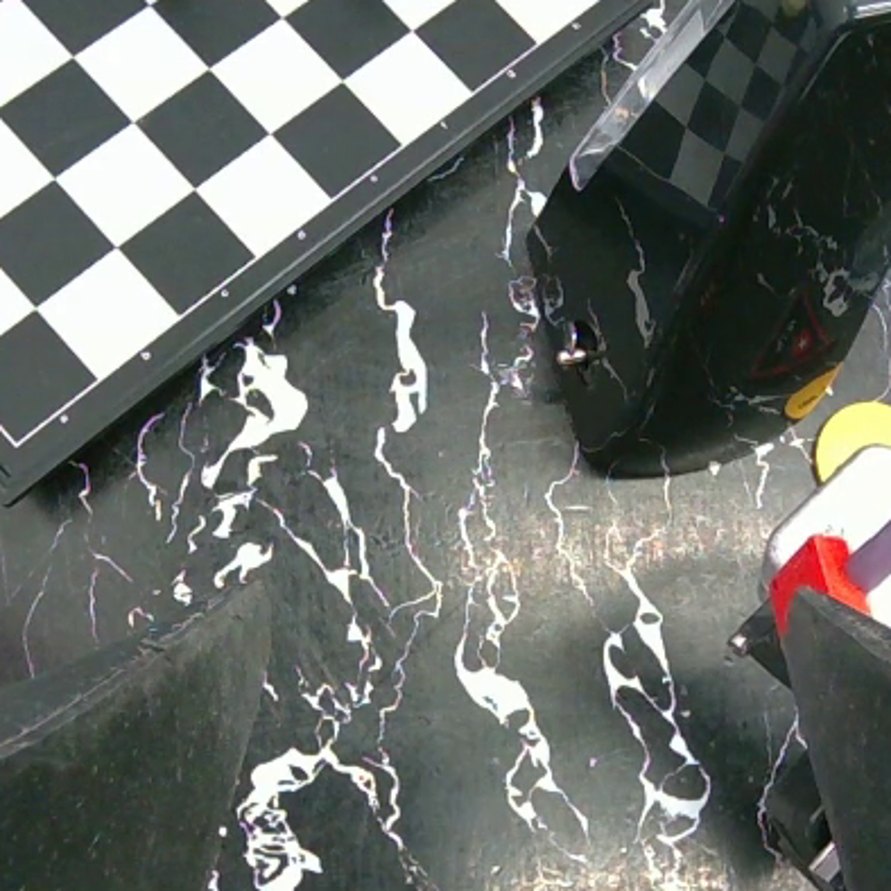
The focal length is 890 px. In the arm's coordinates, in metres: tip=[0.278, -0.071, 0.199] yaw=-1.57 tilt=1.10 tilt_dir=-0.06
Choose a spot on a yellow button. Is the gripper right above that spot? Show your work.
Yellow button: pixel (862, 426)
Spot straight below the gripper: (473, 660)
Gap right in the image ≈ 0.153 m
Gap up in the image ≈ 0.094 m
Image right, in the arm's axes = (cos(yaw), sin(yaw)) = (cos(-1.57), sin(-1.57)) = (0.001, -1.000)
Image up, in the arm's axes = (-sin(yaw), cos(yaw)) = (1.000, 0.001)
Move = gap right · image right + gap up · image up = 0.153 · (0.001, -1.000) + 0.094 · (1.000, 0.001) = (0.094, -0.153) m
Target = tip + move = (0.278, -0.071) + (0.094, -0.153) = (0.372, -0.224) m
Length of the move = √(0.094² + (-0.153)²) = 0.180 m
Lined up (within 0.02 m)? 0.180 ≥ 0.02, so no
